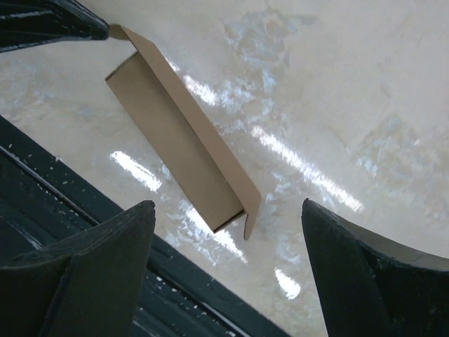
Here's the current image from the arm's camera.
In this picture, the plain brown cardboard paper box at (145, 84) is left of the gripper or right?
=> Left
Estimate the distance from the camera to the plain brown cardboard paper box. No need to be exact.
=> Approximately 255 mm
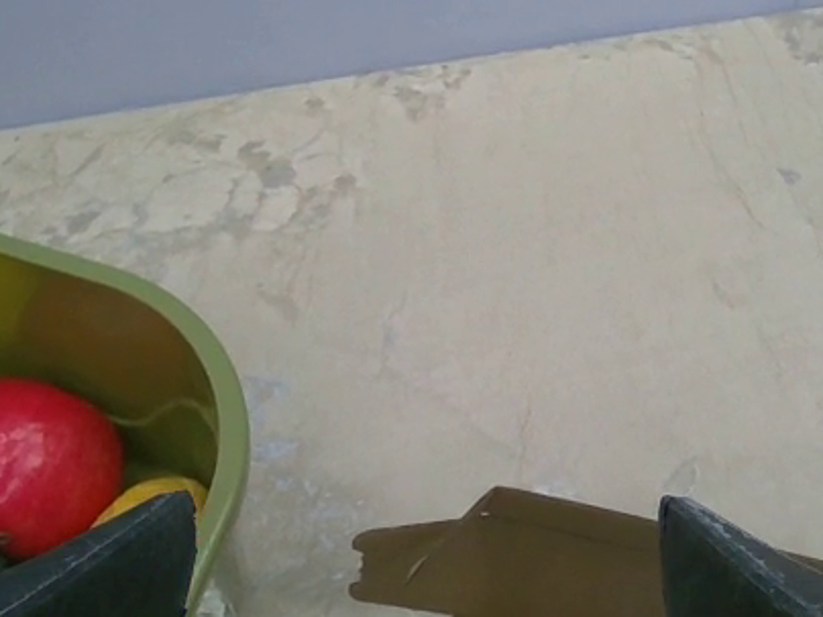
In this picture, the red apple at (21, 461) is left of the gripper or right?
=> Left
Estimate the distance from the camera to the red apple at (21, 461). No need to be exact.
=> Approximately 311 mm
